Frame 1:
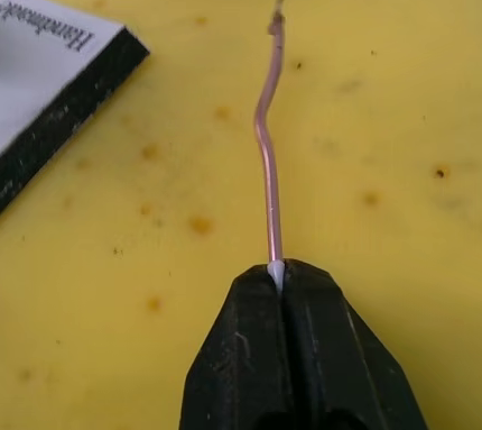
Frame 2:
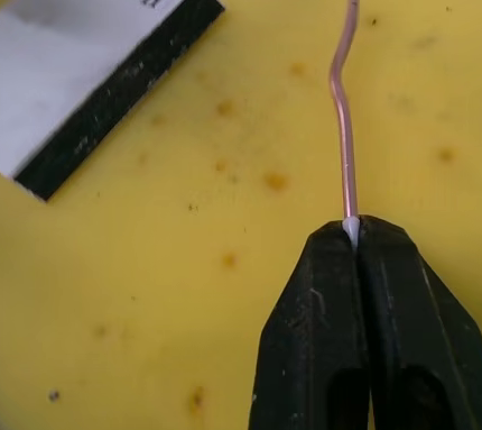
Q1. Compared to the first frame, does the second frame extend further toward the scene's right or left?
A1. Left.

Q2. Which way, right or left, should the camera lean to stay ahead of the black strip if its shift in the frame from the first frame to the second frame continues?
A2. Right.

